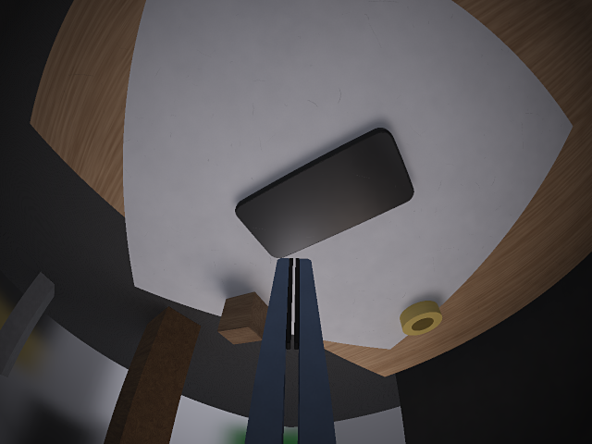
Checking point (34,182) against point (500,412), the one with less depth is point (500,412).
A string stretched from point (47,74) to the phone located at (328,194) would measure 0.31 m.
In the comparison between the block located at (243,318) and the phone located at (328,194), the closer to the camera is the phone.
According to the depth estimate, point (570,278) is 0.31 m from the camera.
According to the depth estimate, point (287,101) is 0.17 m from the camera.
